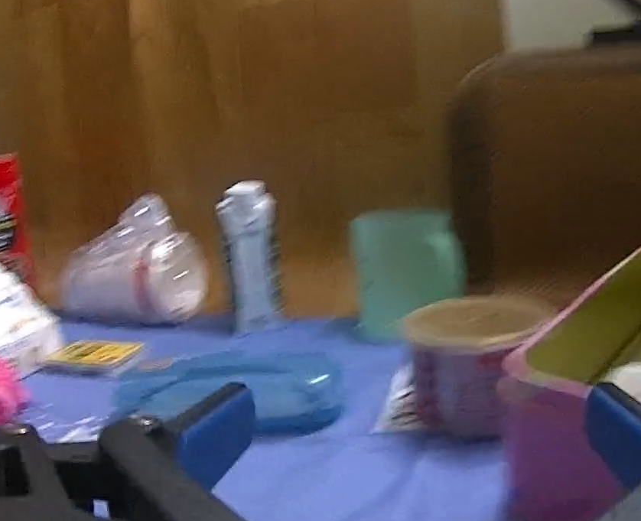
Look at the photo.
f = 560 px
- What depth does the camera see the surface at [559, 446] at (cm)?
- I'd estimate 18.3 centimeters.
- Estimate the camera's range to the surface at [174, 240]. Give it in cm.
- Approximately 57.4 centimeters.
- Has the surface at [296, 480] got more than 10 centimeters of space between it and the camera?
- Yes.
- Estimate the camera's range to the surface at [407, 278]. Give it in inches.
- The depth is 17.7 inches.
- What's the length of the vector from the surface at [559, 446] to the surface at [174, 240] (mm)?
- Around 464 millimeters.
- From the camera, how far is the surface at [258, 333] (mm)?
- 508 millimeters or so.
